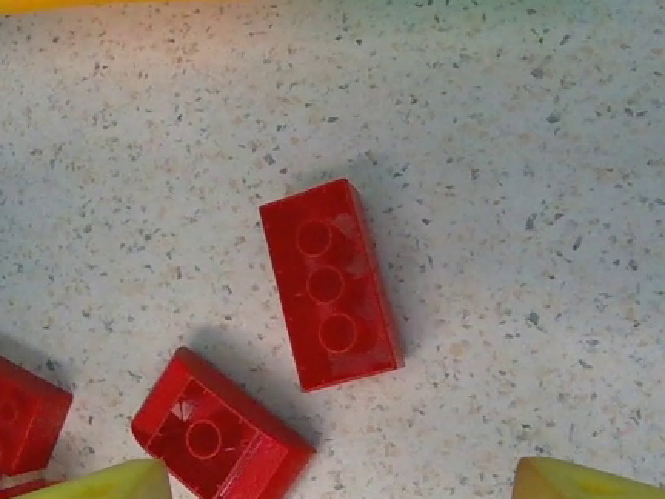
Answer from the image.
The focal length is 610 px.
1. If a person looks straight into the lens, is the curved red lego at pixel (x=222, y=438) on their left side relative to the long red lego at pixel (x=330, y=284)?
No
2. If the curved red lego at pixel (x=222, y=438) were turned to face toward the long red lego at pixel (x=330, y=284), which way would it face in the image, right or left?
Right
